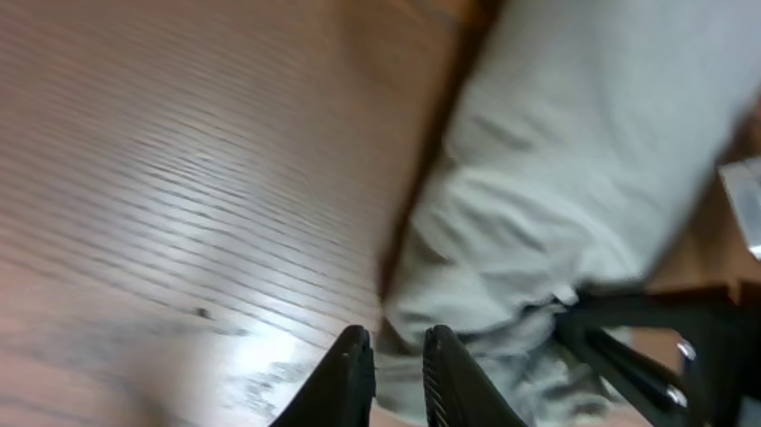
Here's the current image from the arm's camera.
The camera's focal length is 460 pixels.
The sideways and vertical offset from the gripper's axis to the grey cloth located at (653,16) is 11.5 centimetres right and 5.0 centimetres up.
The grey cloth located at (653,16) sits 19.6 centimetres from the gripper's fingertips.
